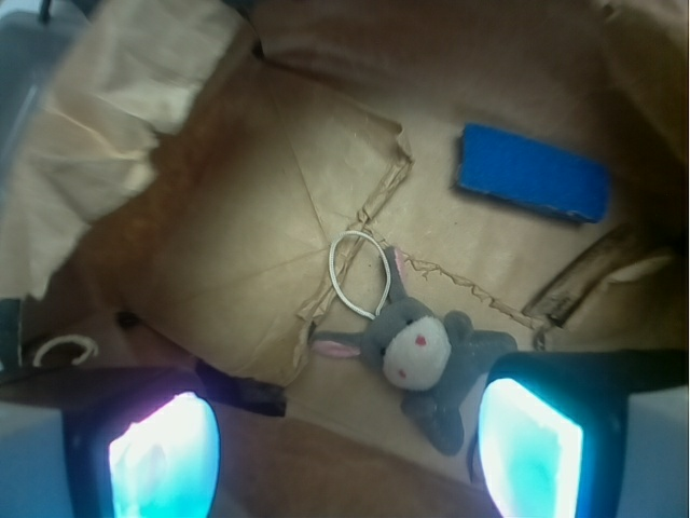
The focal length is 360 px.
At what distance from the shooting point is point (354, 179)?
179 millimetres

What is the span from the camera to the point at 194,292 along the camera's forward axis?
0.183m

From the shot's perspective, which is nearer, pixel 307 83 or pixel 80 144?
pixel 80 144

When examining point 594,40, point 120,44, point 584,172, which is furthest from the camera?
point 584,172

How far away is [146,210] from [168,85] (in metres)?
0.103

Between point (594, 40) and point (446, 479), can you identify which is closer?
point (594, 40)

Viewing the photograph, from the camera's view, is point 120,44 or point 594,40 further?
point 594,40

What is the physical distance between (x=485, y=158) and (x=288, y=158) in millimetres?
95

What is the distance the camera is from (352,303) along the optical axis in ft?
0.560

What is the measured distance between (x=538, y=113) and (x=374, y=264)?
0.105m

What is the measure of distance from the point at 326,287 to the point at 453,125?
103 mm

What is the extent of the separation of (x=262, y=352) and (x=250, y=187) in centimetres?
8.4

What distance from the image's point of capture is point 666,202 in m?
0.155

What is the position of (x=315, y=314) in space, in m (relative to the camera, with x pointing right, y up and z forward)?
(-0.006, -0.024, 0.172)

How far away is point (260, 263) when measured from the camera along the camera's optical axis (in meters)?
0.181

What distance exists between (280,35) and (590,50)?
0.132m

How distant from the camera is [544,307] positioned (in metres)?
0.168

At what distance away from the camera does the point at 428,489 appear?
155mm

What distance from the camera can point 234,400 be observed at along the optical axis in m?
0.172

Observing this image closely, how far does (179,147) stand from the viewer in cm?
18.0

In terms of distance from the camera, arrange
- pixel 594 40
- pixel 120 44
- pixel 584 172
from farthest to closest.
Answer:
1. pixel 584 172
2. pixel 594 40
3. pixel 120 44

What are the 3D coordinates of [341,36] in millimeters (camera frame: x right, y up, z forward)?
(6, 106, 160)

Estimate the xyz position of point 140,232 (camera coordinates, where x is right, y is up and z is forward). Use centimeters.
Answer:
(-9.5, 1.6, 17.7)
